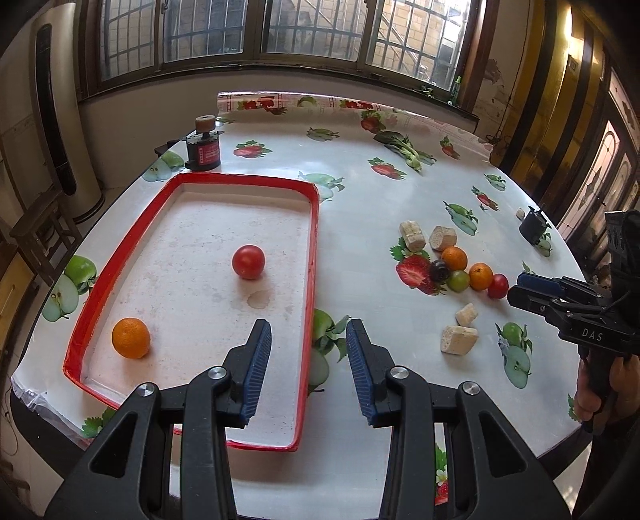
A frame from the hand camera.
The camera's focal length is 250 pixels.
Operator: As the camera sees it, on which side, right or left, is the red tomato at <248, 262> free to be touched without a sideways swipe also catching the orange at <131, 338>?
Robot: right
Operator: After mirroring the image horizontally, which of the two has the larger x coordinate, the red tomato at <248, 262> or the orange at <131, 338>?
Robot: the orange
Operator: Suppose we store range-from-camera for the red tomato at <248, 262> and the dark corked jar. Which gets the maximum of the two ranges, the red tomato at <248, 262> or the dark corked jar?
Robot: the dark corked jar
